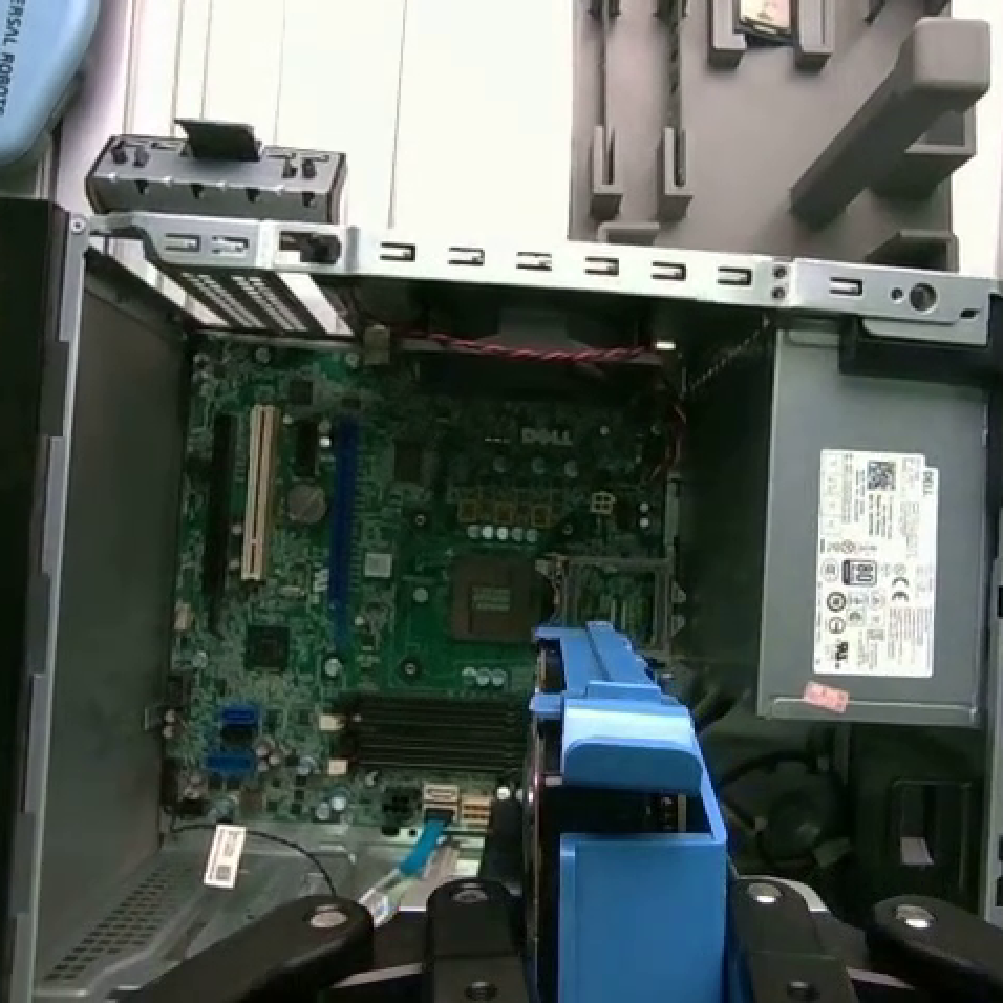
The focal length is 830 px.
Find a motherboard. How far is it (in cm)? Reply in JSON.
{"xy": [387, 523], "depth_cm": 41.8}
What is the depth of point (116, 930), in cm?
33.3
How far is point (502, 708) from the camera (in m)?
0.414
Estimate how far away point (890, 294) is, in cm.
27.5
